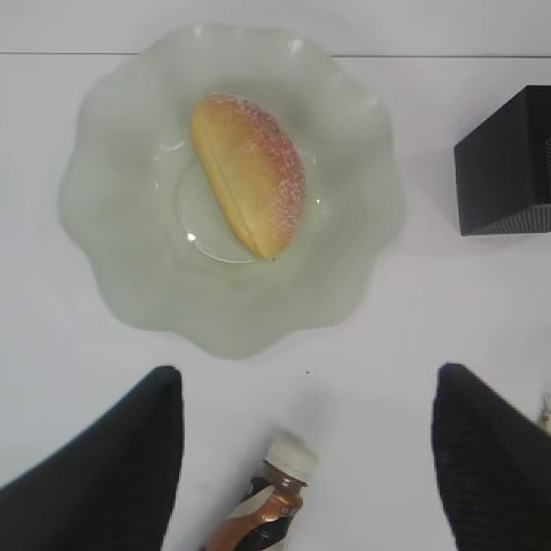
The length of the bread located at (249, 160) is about 10.8cm.
